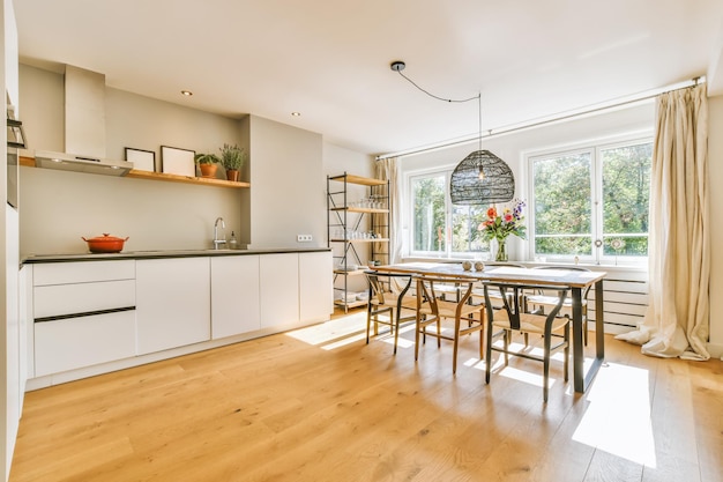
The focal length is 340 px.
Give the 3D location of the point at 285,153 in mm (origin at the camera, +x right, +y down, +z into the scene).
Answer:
(-969, -1124, 4410)

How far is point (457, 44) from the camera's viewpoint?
260cm

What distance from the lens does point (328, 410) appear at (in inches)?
85.4

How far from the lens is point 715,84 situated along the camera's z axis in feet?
9.44

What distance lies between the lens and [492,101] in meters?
3.66

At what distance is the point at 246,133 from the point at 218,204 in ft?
2.96

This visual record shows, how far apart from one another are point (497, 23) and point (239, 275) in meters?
3.09

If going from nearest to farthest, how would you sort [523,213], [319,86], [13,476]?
[13,476] → [319,86] → [523,213]

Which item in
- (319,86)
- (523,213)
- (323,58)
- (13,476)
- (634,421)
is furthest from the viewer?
(523,213)

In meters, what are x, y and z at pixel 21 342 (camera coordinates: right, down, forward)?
(-2.04, 0.61, 2.06)

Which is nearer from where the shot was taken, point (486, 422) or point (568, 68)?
point (486, 422)

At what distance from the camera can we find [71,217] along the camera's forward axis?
307 centimetres

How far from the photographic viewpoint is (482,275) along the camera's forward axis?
302cm

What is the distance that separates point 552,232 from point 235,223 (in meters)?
4.00

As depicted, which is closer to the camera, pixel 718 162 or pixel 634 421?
pixel 634 421

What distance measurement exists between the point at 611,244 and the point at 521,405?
273cm

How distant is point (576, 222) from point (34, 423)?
5234 mm

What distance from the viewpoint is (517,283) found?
263 centimetres

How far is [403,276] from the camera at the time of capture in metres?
3.19

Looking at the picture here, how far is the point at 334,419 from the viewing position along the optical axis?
2.07 metres

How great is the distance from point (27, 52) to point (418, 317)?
3775mm

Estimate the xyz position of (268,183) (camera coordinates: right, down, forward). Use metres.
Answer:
(-1.14, -0.71, 4.22)

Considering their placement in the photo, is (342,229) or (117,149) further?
(342,229)
